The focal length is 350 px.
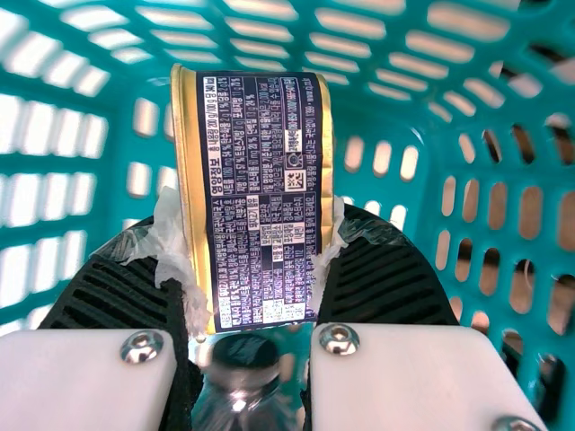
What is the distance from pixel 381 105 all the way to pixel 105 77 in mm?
145

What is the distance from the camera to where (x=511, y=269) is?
0.154 metres

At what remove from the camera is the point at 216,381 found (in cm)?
18.0

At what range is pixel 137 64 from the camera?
0.175 meters

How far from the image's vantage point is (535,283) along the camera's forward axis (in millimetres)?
142

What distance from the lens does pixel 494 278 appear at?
0.536 ft

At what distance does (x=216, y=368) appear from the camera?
0.597 feet

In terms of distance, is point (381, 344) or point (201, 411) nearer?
point (381, 344)

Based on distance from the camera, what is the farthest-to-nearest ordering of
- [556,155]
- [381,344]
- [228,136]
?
[556,155] → [228,136] → [381,344]

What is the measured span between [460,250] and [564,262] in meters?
0.059

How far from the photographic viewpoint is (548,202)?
0.459 ft

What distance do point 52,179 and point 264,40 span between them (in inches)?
4.43

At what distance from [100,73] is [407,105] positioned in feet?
0.518

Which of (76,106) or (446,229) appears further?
(446,229)

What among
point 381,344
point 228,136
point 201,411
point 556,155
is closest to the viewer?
point 381,344

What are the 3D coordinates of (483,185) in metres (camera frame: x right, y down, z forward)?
(0.099, -0.012, 0.176)

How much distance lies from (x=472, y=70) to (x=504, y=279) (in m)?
0.093

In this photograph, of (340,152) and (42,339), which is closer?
(42,339)

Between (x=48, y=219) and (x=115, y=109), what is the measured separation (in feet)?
0.225

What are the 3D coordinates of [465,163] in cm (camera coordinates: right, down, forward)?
(9.7, -2.5, 18.9)

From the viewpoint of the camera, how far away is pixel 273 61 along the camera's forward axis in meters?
0.164

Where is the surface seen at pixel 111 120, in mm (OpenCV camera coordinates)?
(-96, -49, 190)

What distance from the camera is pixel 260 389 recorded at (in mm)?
183
